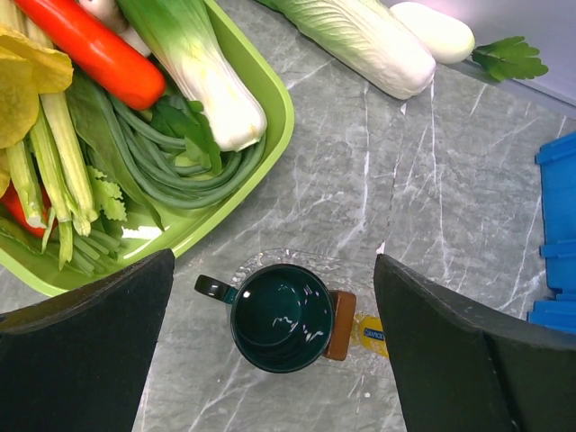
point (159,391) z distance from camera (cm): 33.8
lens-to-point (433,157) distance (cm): 46.7
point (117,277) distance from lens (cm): 10.9
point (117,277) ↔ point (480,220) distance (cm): 47.6
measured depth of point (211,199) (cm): 34.0
